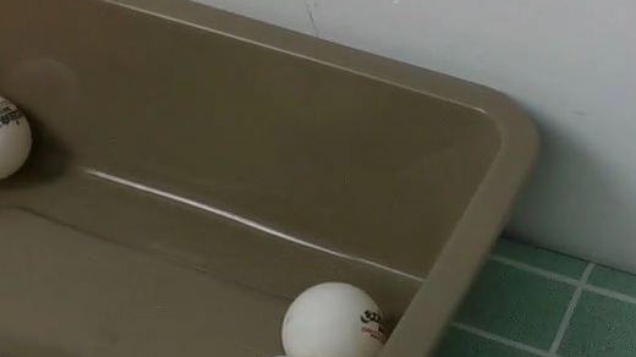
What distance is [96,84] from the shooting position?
51.4cm

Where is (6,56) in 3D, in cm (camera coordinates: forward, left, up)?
(53.0, 13.9, 5.4)

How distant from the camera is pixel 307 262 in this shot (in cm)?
49.3

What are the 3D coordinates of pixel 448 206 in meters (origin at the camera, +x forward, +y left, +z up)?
(0.452, -0.053, -0.011)

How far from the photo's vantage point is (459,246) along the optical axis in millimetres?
372

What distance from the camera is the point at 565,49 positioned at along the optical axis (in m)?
0.418

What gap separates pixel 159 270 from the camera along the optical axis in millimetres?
496

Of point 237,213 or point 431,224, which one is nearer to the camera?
point 431,224

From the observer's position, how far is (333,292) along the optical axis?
432 millimetres

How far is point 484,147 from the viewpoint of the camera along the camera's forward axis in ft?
1.386

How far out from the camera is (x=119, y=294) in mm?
487

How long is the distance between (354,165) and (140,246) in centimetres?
10.8

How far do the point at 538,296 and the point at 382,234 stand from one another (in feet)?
0.240

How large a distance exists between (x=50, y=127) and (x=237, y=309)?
13.8 centimetres

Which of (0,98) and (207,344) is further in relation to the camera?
(0,98)

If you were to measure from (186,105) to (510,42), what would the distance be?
0.484 ft

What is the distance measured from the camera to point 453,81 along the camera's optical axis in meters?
0.434

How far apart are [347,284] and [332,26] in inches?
4.30

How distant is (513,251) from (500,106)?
0.092 metres

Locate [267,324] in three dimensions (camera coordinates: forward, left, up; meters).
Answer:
(0.468, 0.021, -0.061)
